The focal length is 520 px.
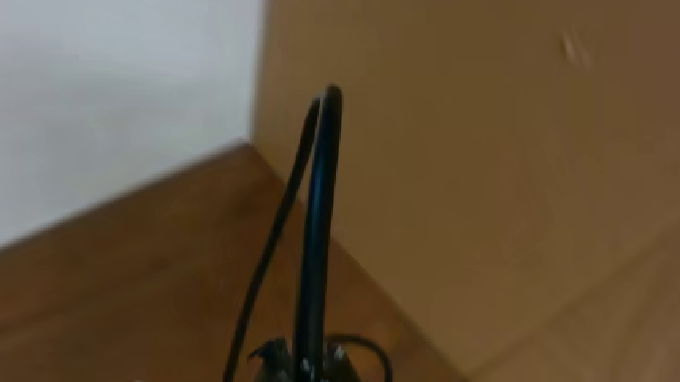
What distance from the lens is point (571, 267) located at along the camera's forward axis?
41.3 cm

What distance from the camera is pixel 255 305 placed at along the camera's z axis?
0.562 m

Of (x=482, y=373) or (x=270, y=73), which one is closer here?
(x=482, y=373)

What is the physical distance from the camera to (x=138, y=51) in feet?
1.584

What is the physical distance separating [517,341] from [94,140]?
0.463 m

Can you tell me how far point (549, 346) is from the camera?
46.4cm

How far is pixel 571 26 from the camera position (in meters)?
0.335

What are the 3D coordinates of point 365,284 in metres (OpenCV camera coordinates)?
(0.029, 0.112, 0.615)

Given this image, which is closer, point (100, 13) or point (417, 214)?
point (100, 13)

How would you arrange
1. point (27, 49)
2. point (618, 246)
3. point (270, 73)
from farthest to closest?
point (270, 73) > point (27, 49) > point (618, 246)

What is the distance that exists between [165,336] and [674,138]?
1.513ft

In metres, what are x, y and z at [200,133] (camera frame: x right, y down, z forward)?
(-0.175, -0.071, 0.634)

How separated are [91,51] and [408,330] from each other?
1.439 feet

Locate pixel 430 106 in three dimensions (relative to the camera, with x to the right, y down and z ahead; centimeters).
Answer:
(7.6, -7.2, 45.1)

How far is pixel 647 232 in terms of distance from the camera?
0.357 metres

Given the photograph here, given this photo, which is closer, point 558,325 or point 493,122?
point 493,122

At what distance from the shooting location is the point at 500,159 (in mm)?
422

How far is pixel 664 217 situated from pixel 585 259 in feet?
0.229

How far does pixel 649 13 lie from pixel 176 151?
0.495 meters

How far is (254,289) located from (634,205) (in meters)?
0.376

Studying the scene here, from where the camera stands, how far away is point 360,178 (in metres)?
0.562

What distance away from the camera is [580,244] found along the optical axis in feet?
1.306

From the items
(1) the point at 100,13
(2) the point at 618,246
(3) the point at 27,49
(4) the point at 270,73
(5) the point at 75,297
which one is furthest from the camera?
(4) the point at 270,73
